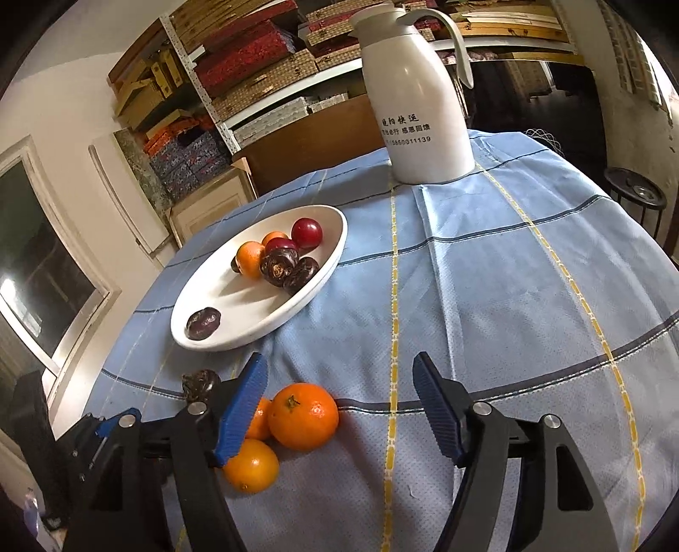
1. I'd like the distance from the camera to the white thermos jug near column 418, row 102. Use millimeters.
Roughly 276 mm from the viewpoint.
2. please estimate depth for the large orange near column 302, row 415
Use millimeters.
137 mm.
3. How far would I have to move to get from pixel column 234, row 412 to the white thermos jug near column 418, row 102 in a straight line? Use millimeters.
Around 382 mm.
